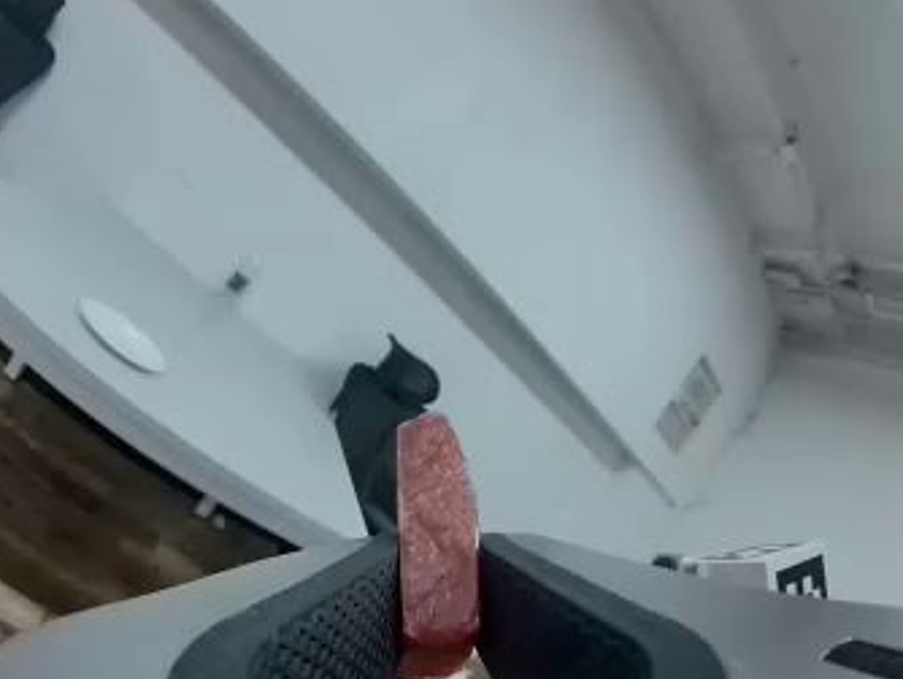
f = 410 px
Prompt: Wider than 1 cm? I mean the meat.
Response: Yes

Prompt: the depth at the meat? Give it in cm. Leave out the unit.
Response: 10.1

